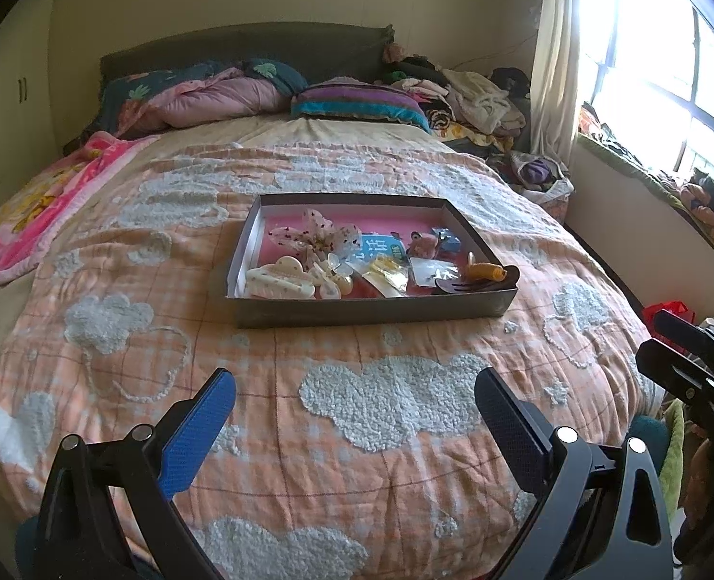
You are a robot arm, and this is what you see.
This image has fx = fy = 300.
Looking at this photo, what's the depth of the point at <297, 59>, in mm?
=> approx. 1499 mm
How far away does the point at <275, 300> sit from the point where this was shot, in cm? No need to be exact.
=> approx. 25 cm
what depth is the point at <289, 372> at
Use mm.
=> approx. 240 mm
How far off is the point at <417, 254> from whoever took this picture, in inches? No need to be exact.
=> approx. 14 in
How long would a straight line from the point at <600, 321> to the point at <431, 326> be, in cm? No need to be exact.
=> approx. 30 cm
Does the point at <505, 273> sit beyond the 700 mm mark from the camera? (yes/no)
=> no
